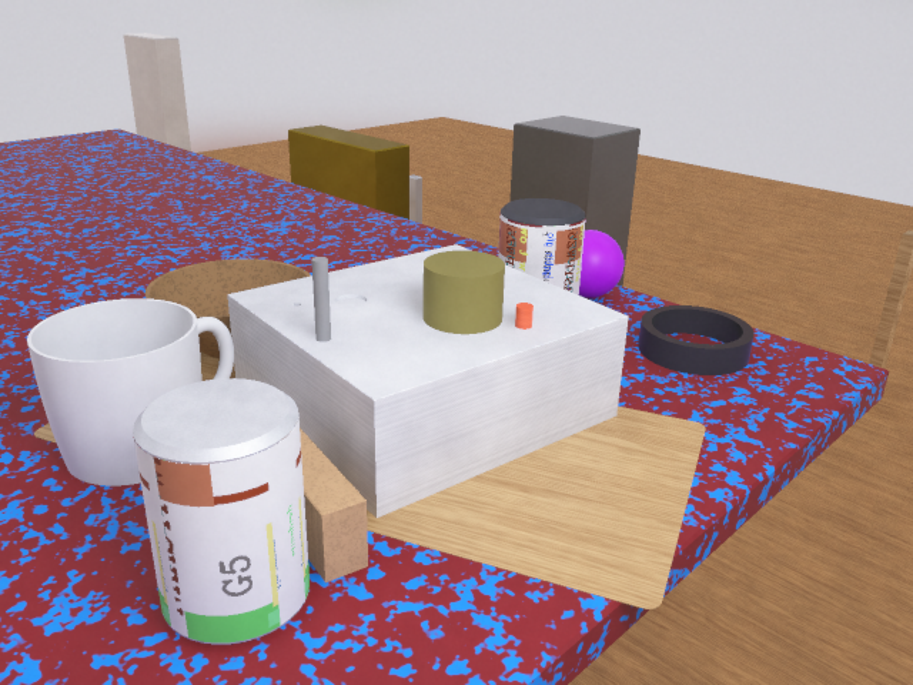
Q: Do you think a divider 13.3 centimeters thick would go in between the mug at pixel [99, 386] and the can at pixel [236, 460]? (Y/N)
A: N
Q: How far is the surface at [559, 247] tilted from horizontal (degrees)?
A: 90
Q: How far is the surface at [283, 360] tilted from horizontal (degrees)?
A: 90
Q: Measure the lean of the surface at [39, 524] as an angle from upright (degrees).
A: 90
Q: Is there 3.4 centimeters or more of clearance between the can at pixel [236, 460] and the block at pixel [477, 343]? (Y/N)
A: Y
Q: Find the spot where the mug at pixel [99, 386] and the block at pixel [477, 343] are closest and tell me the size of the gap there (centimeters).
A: 1.0
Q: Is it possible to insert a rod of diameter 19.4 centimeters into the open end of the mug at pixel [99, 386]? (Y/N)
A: N
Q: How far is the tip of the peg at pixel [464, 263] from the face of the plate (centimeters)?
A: 4.0
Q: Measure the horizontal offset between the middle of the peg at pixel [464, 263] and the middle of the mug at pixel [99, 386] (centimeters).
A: 22.3
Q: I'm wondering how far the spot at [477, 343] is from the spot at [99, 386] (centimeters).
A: 22.7
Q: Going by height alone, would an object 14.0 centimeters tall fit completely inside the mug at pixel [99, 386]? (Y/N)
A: N
